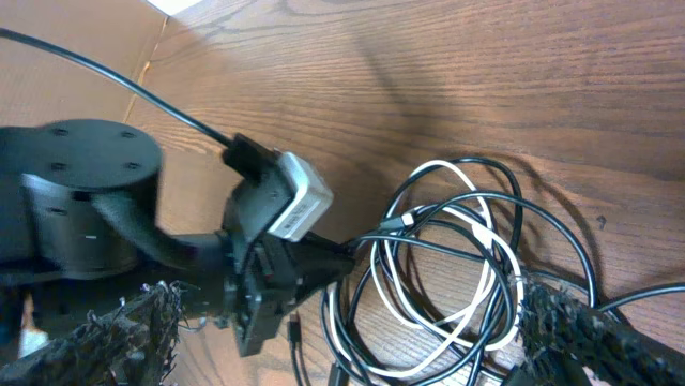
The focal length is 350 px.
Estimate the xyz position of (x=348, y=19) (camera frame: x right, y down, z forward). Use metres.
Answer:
(0.011, -0.207, 0.419)

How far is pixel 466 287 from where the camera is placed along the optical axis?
246mm

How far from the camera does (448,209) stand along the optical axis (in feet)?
0.835

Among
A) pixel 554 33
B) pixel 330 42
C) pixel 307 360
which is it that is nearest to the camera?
pixel 554 33

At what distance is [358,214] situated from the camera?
0.324 m

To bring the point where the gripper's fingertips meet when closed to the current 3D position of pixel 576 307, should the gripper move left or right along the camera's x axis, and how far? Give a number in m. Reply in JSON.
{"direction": "right", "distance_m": 0.050}

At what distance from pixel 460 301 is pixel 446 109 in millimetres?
157

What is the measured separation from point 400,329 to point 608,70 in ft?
0.762

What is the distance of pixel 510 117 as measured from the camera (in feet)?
0.858

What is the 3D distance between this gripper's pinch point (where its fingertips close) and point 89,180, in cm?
12.6

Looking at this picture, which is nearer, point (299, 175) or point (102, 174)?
point (102, 174)

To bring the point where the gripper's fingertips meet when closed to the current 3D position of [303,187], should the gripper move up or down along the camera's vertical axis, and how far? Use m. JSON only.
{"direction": "up", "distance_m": 0.037}

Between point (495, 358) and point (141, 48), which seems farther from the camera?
point (141, 48)

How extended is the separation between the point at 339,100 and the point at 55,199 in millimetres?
289

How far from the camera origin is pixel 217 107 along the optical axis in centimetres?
56.4

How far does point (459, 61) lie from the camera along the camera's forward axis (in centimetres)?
30.4

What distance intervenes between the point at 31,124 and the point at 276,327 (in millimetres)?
813

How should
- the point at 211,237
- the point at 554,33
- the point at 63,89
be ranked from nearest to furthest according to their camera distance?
the point at 211,237 → the point at 554,33 → the point at 63,89

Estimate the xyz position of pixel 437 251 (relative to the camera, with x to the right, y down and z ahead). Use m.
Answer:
(0.075, 0.046, 0.267)

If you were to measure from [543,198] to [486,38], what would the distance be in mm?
149

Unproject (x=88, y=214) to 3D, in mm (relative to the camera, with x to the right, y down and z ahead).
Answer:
(-111, 11, 152)

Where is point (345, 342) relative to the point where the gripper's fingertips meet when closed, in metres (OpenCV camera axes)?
(0.005, 0.087, 0.185)

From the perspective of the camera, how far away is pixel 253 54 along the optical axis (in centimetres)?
54.4

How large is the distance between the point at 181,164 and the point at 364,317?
0.443m

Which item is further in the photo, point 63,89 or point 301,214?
point 63,89

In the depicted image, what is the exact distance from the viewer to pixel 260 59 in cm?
52.5

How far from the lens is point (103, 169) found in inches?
6.14
